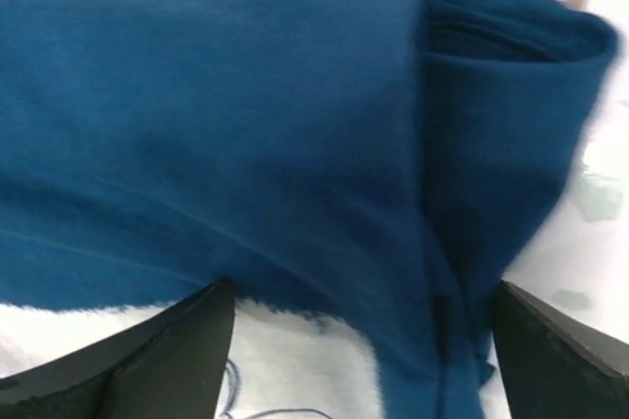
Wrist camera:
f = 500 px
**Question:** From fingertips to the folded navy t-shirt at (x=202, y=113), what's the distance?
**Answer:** I estimate 71 mm.

